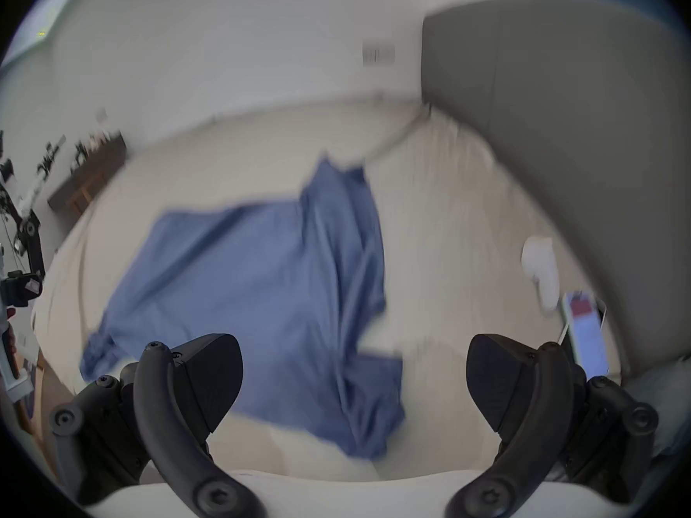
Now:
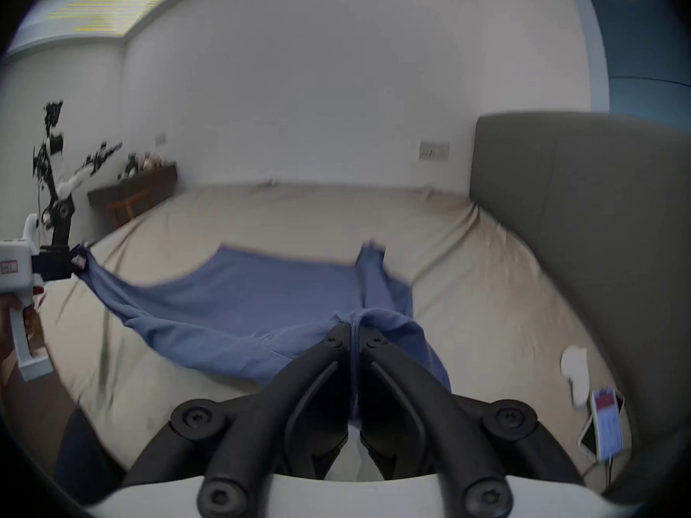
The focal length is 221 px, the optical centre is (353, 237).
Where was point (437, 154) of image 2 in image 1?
[382, 55]
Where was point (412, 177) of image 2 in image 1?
[358, 83]
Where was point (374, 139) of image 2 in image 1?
[312, 51]
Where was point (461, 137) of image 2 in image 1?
[407, 38]
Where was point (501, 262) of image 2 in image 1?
[449, 150]
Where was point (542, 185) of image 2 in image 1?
[490, 71]
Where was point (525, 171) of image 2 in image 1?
[472, 60]
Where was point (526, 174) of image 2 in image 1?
[474, 63]
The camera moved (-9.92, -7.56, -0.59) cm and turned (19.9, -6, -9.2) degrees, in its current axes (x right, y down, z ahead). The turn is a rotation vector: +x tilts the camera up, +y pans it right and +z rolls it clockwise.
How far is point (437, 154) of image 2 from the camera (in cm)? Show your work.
Match in image 1: (382, 55)
Lens distortion: too large to triangulate
Depth ≈ 118.8 cm
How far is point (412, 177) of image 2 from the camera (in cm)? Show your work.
Match in image 1: (358, 83)
Lens distortion: too large to triangulate
Depth ≈ 127.9 cm
